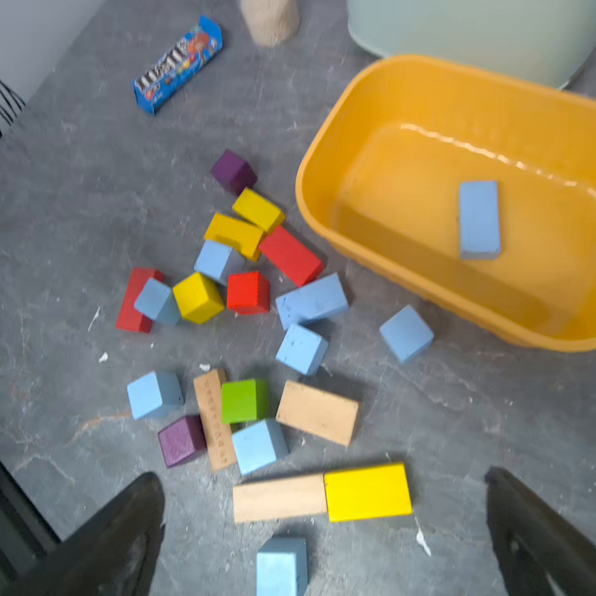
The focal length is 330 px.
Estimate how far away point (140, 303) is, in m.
0.31
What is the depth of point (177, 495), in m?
0.29
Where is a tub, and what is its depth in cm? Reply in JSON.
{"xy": [398, 154], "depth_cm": 32.0}
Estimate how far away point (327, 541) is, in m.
0.25
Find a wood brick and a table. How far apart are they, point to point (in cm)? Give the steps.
Wood brick: at (278, 496), depth ≈ 25.6 cm
Table: at (578, 439), depth ≈ 23.5 cm
Offset in the image plane ≈ 22.0 cm
Depth offset = 25.6 − 23.5 = 2.1 cm
Total distance = √(offset in the image plane² + depth offset²) = √(22.0² + 2.1²) = 22.1 cm
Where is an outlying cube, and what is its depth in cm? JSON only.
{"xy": [280, 564], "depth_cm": 23.0}
